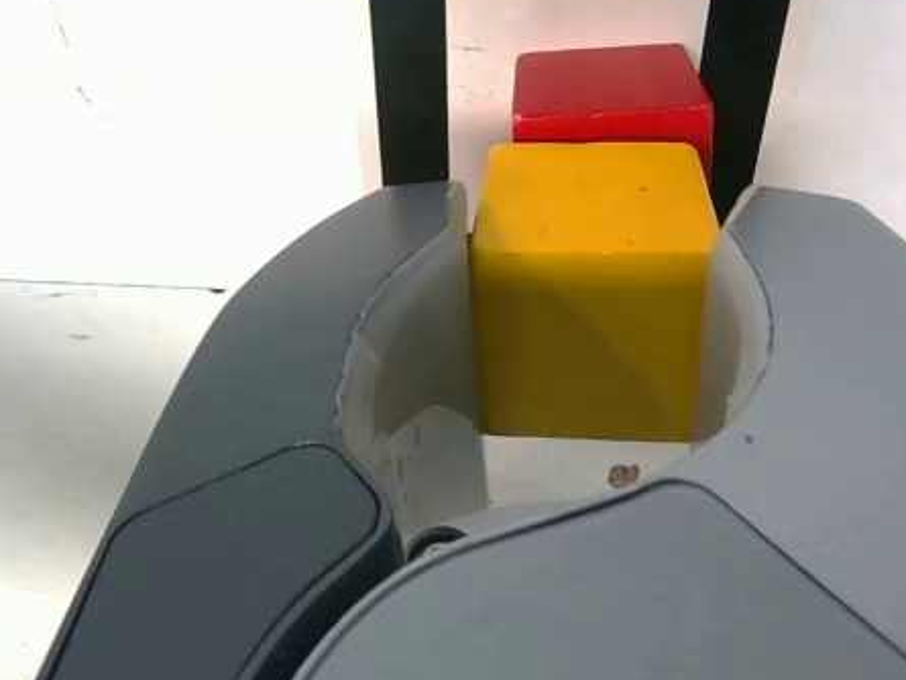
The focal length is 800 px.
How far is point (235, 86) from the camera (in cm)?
20.2
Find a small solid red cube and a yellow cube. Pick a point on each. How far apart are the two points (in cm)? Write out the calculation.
Small solid red cube: at (642, 92), depth ≈ 16.5 cm
Yellow cube: at (597, 233), depth ≈ 12.2 cm
Difference in the image plane ≈ 3.5 cm
Depth difference = 16.5 - 12.2 = 4.3 cm
Straight-line distance = sqrt(difference in the image plane^2 + depth difference^2) = sqrt(3.5^2 + 4.3^2) = 5.5 cm
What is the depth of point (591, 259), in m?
0.118
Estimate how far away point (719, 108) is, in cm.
19.7
